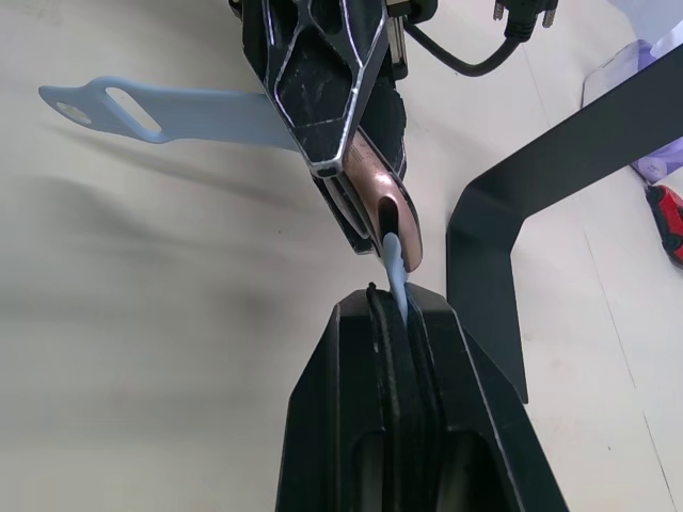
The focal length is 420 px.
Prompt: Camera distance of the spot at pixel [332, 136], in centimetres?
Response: The spot at pixel [332, 136] sits about 7.0 centimetres away.

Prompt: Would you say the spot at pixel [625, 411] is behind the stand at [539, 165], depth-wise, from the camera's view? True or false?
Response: True

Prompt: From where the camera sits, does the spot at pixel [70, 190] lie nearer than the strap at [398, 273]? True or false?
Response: False

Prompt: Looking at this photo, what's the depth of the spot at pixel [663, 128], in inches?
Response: About 7.4 inches from the camera.

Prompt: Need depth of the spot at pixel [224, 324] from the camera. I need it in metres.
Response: 0.150 metres, roughly.

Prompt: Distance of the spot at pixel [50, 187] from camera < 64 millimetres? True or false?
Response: False

